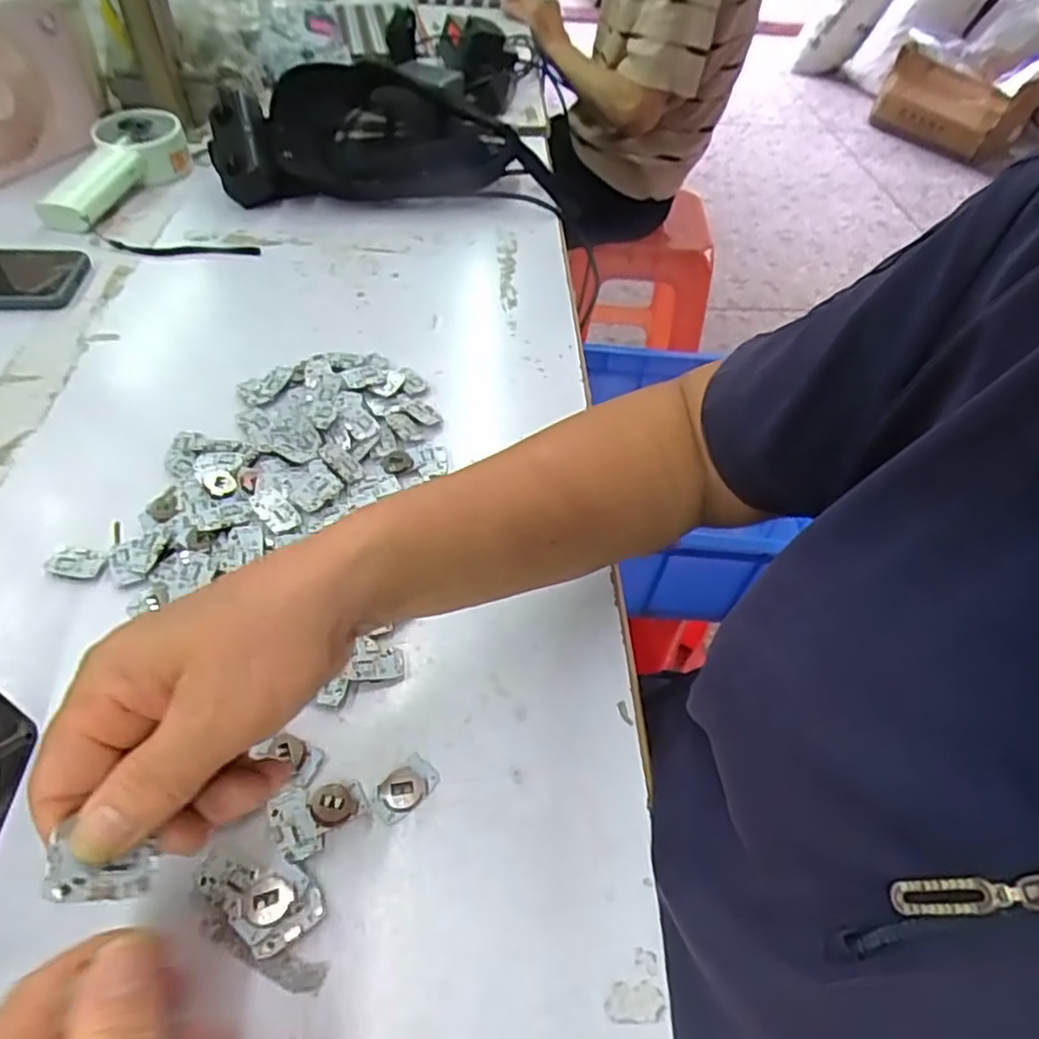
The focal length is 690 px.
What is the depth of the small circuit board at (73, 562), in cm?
37.4
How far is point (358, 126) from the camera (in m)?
0.620
